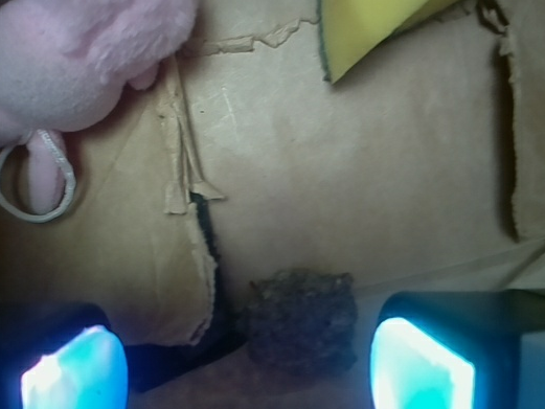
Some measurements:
depth of the surface at column 297, row 165 - 11.7 cm
small rough brown-grey speckled rock position in the image - column 298, row 318
proximity winner the pink plush toy at column 86, row 42 vs the surface at column 234, row 311 - the pink plush toy at column 86, row 42
